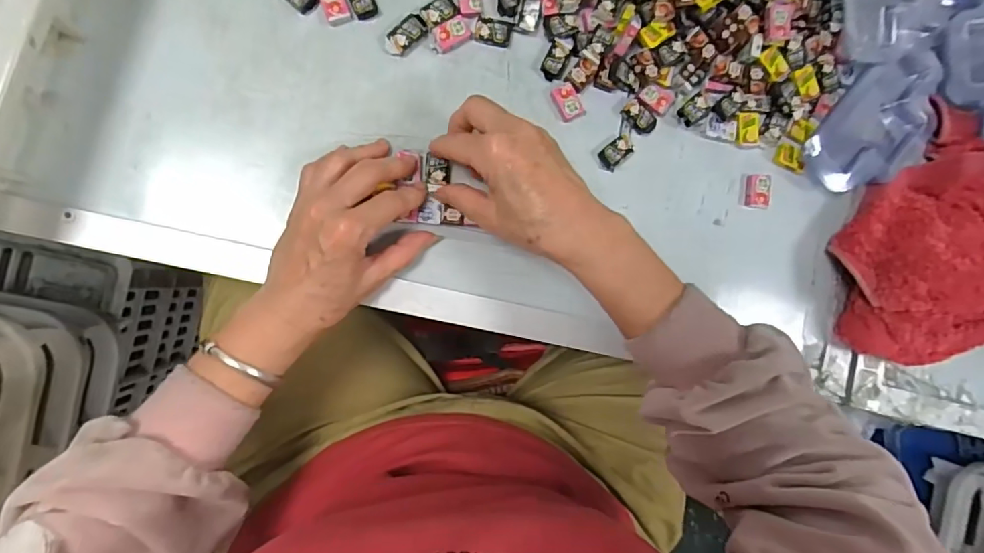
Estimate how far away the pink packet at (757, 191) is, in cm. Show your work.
Edge pixels: (757, 174), (757, 208)
True size: about 2.8 cm
Apparent size = 208 - 174 = 34 px
Focal length: about 530 px
Distance = focal length * true size / apparent size = 530 * 2.8 / 34 = 43.6 cm
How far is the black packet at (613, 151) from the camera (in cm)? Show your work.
Edge pixels: (601, 165), (629, 139)
True size: about 3.0 cm
Apparent size = sqrt((629 - 601)^2 + (165 - 139)^2) = 38 px
Distance = focal length * true size / apparent size = 530 * 3.0 / 38 = 41.8 cm
